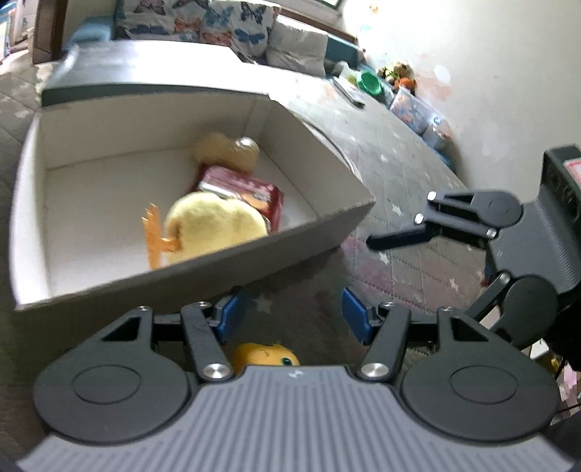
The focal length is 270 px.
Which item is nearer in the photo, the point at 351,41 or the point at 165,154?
the point at 165,154

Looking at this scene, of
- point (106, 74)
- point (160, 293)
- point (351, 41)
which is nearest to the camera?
point (160, 293)

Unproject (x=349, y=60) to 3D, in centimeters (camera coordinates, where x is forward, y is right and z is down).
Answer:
(233.0, 54.4, -168.2)

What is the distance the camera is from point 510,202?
0.165 meters

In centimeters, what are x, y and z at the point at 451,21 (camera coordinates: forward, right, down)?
(165.2, 146.0, -193.2)

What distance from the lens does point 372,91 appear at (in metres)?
2.155

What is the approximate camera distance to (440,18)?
5.627 ft

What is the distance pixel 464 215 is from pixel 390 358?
0.173 metres

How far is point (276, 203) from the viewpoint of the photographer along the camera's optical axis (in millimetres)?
251

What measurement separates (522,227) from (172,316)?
0.742 feet

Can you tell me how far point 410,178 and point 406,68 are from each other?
236.3 cm

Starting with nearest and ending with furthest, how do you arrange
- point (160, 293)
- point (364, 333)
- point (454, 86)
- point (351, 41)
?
1. point (364, 333)
2. point (160, 293)
3. point (454, 86)
4. point (351, 41)

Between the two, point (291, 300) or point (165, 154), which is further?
point (165, 154)

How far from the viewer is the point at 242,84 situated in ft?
0.975

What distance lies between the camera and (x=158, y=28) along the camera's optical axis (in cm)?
115.8

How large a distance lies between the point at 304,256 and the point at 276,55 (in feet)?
6.750

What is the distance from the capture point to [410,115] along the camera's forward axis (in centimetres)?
204.8

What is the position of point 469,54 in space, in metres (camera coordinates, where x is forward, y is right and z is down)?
(1.663, 1.545, -1.540)

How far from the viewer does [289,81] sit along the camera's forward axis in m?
0.603

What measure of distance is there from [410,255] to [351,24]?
324.8 cm

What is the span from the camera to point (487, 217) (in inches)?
6.71

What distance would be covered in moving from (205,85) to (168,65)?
7.4 cm

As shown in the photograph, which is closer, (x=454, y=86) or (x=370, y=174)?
(x=370, y=174)
